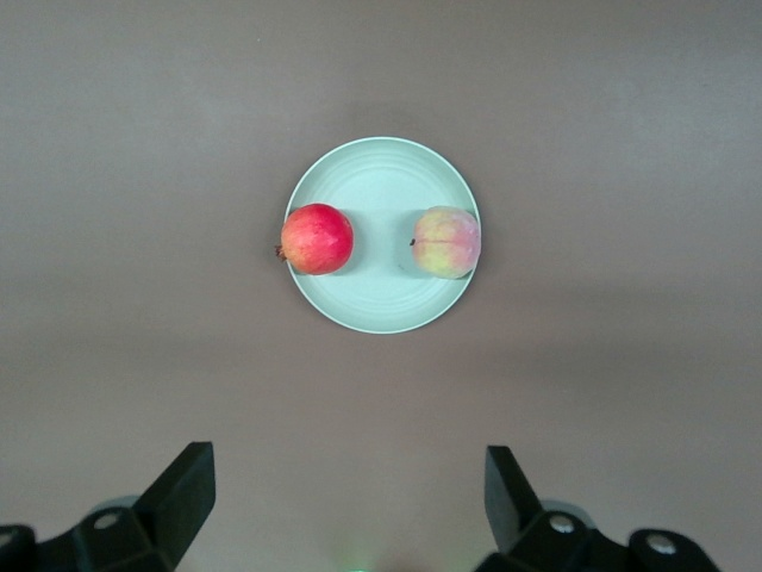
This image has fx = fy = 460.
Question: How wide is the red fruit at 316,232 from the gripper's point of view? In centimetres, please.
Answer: roughly 7.6 cm

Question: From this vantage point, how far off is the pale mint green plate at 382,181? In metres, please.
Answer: roughly 0.532 m

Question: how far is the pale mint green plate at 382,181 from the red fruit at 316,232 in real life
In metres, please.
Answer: roughly 0.112 m

